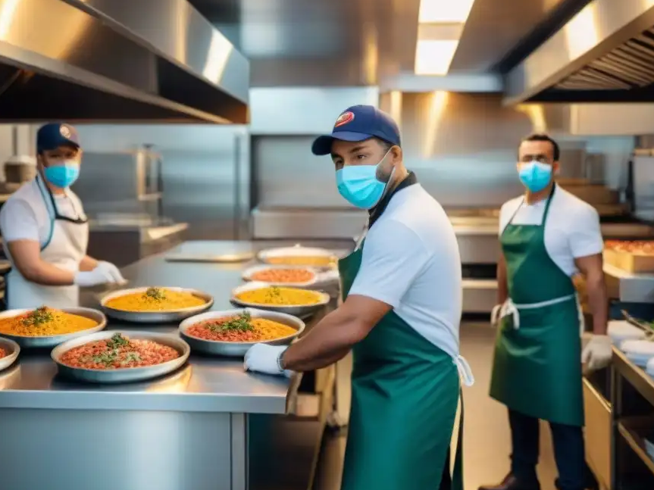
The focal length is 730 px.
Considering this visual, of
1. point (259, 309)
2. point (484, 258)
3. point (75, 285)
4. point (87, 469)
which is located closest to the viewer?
point (87, 469)

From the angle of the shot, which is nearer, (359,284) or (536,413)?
(359,284)

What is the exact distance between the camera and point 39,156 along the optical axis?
3.22 meters

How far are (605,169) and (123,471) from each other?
19.7 ft

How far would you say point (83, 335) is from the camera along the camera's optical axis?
2.19 meters

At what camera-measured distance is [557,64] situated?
9.50ft

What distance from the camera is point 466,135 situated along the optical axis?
7134 millimetres

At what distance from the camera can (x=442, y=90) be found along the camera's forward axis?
22.7ft

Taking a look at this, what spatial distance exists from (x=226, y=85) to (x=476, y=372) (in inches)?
112

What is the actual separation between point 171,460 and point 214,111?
2407 mm

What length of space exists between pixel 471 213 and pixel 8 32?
224 inches

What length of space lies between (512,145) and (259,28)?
3614 mm

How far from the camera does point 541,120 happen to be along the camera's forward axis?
22.7 feet

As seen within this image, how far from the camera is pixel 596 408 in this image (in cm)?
318

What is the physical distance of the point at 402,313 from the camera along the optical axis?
2.05 m

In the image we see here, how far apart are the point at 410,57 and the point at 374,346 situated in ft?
10.8

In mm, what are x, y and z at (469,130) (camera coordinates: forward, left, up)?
(7127, -1390, 1116)

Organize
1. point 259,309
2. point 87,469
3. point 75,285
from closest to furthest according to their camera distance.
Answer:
point 87,469, point 259,309, point 75,285

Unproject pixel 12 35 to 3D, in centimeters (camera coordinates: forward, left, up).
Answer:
(187, 80, 54)

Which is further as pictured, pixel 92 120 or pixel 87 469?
pixel 92 120

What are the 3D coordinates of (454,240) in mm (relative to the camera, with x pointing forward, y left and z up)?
(2110, -368, 13)

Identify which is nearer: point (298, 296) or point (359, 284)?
point (359, 284)

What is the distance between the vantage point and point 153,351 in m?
2.01
